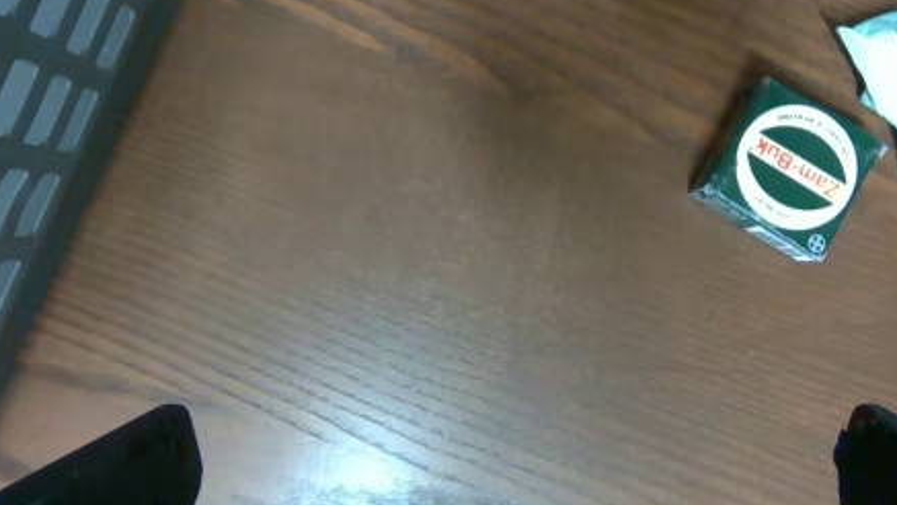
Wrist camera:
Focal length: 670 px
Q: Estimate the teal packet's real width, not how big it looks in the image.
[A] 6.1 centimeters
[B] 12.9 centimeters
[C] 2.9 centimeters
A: A
